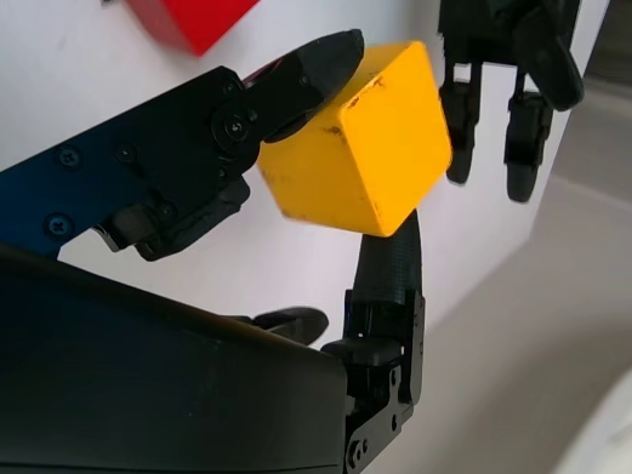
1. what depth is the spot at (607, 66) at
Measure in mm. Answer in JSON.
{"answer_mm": 1291}
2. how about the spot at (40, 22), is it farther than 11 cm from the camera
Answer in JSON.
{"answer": true}
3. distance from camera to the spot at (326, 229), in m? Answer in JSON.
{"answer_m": 0.44}
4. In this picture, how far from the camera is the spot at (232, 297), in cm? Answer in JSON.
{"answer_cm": 39}
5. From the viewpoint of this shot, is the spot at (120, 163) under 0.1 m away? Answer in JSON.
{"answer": true}
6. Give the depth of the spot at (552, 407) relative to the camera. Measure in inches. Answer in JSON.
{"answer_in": 33}
